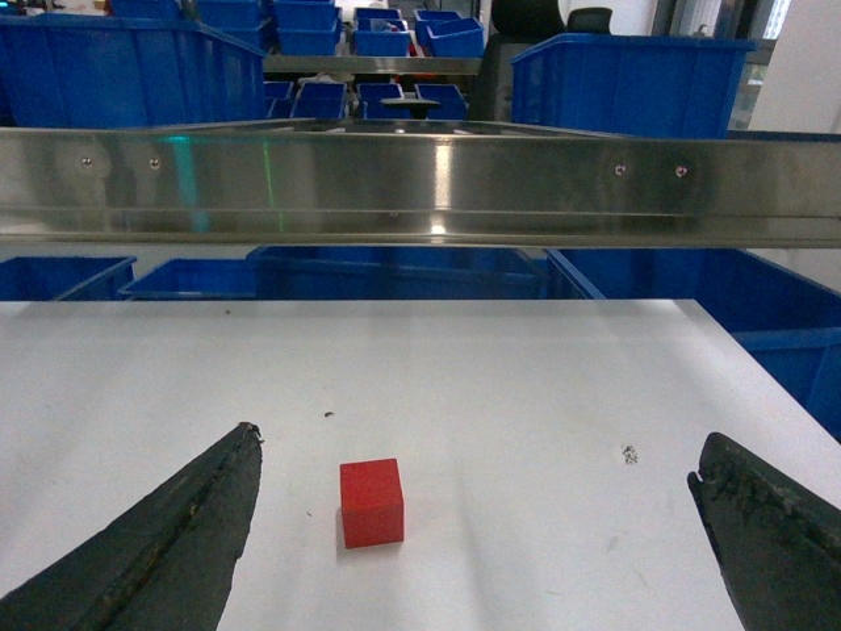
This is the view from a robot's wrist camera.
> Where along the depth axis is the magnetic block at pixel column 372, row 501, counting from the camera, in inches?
11.5
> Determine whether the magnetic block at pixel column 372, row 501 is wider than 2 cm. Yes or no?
Yes.
